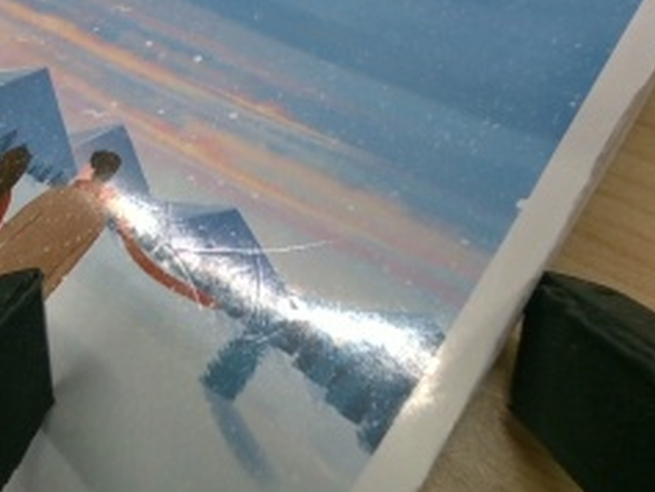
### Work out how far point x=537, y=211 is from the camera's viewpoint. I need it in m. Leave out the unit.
0.093

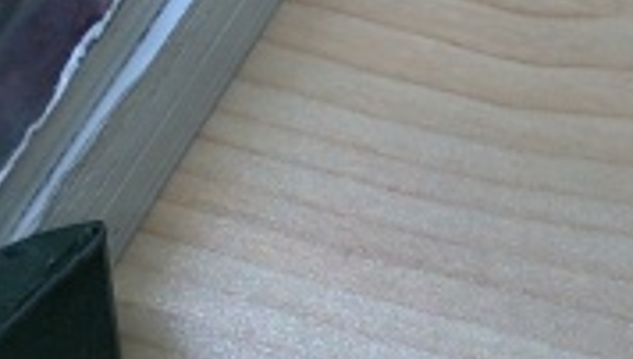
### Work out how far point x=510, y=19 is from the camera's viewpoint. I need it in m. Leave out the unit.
0.124

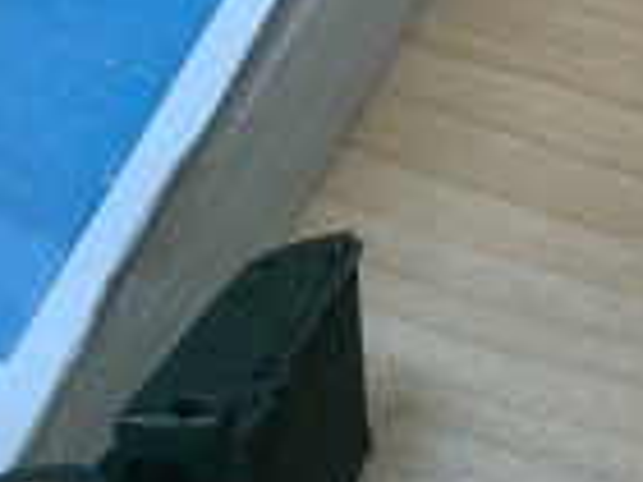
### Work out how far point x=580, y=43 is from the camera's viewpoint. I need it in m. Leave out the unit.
0.130

